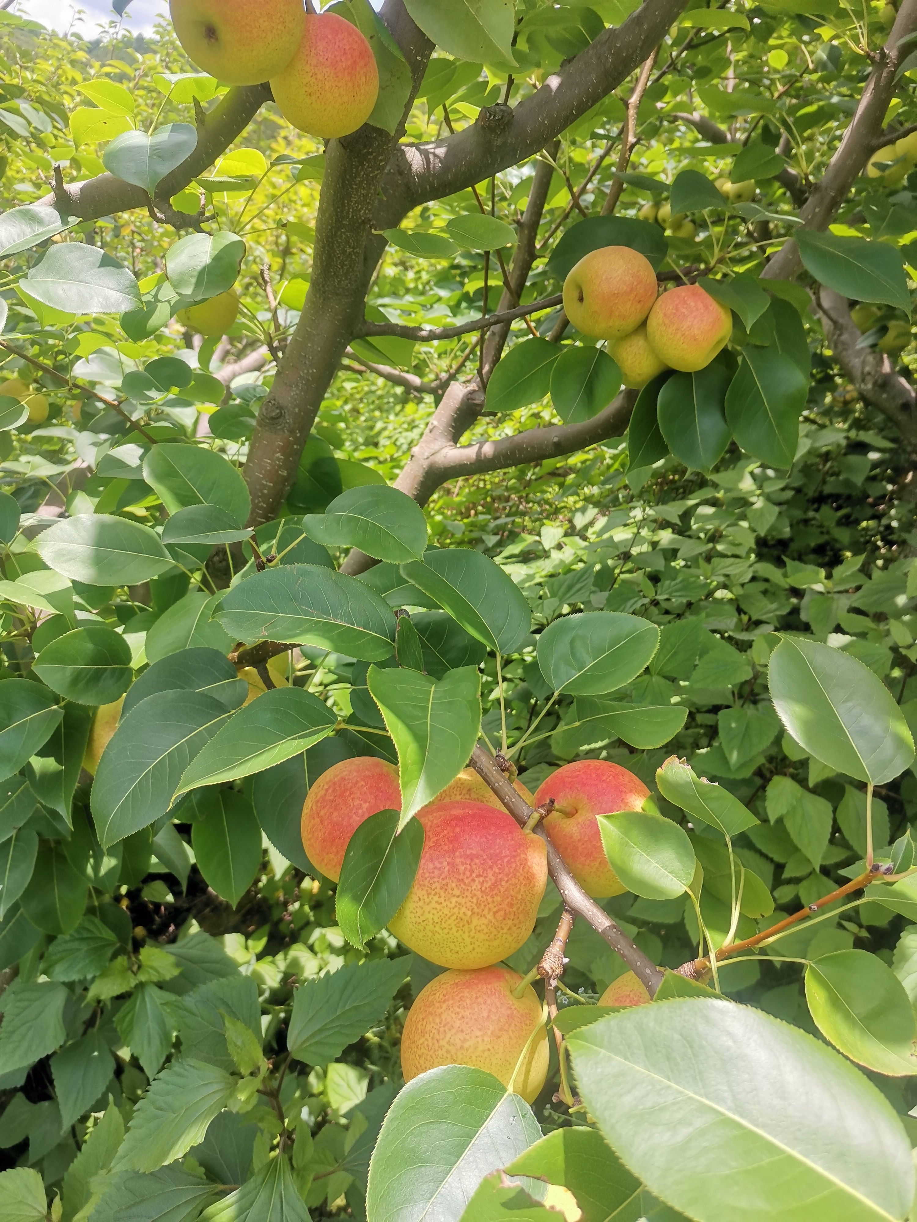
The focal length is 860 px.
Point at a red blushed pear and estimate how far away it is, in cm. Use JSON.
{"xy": [471, 887], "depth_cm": 33.6}
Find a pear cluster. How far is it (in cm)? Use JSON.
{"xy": [476, 901], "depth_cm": 33.6}
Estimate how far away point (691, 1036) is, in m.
0.207
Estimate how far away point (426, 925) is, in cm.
34.3
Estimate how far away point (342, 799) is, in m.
0.381
